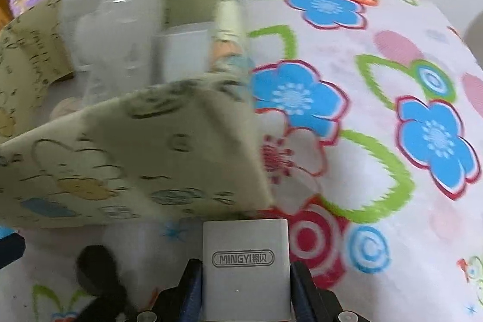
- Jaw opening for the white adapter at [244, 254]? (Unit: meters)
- It measures about 0.037 meters.
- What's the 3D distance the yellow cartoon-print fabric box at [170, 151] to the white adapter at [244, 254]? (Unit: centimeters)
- 5.9 centimeters
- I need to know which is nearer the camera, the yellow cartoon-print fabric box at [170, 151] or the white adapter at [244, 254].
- The yellow cartoon-print fabric box, I think.
